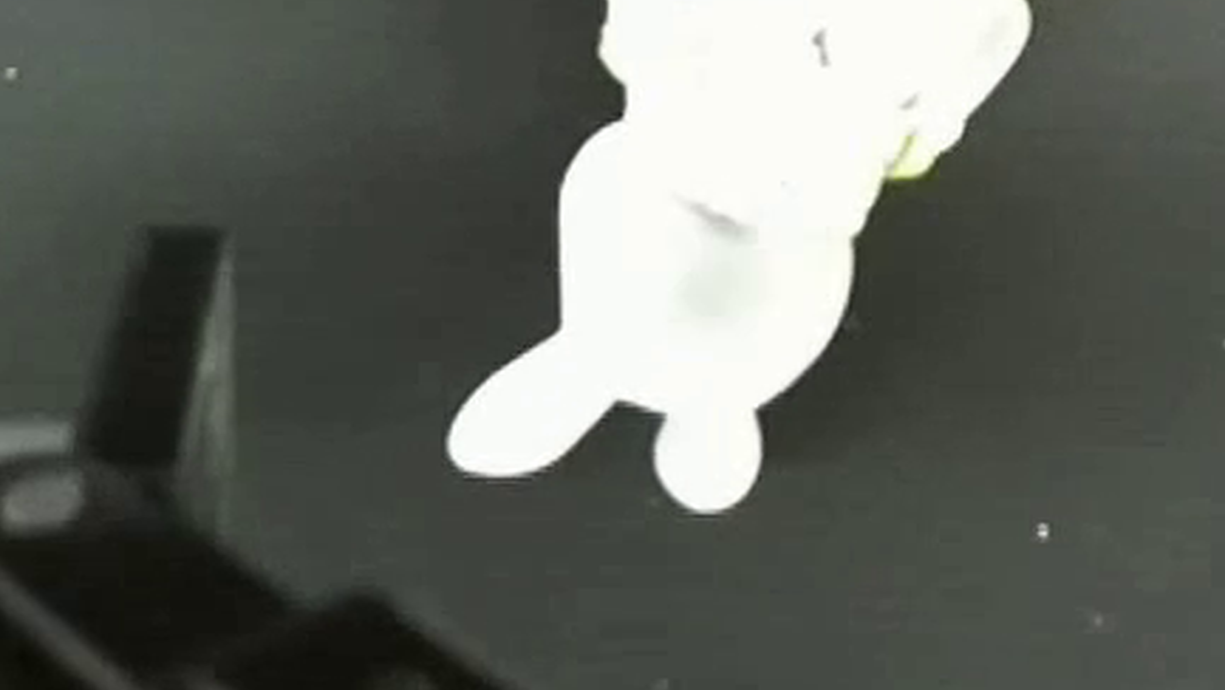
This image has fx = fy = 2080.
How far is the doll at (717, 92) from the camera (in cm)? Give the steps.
True span ≈ 4.0 cm
Opposite edges: (597, 48), (926, 171)
Apparent span = √((926 - 597)² + (171 - 48)²) = 351 px
Distance from the camera = focal length · true span / apparent span = 2080 · 4.0 / 351 = 23.7 cm
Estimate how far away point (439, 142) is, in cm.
24.7
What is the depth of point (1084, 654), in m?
0.275
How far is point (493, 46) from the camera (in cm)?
24.2
